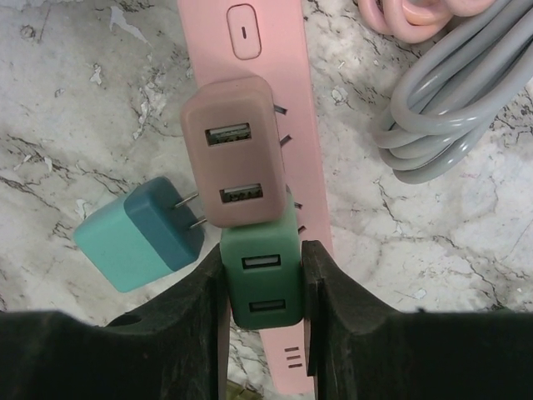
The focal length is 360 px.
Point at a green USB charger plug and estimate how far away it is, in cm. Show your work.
Position in the image: (260, 246)
Opposite edges: (225, 268), (300, 257)
Size in pixels = sqrt((300 - 225)^2 + (268 - 257)^2) = 76 px
Actual size: about 2.4 cm
Distance from the camera = focal length * actual size / size in pixels = 360 * 2.4 / 76 = 11.4 cm
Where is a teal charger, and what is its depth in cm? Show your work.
Position in the image: (139, 241)
Opposite edges: (95, 265), (190, 210)
Size in pixels = sqrt((190 - 95)^2 + (265 - 210)^2) = 110 px
Actual size: about 5.0 cm
Distance from the camera = focal length * actual size / size in pixels = 360 * 5.0 / 110 = 16.4 cm
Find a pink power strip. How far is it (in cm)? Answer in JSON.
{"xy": [245, 37], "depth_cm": 12.9}
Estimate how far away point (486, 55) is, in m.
0.140
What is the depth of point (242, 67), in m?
0.133
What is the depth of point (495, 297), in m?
0.224
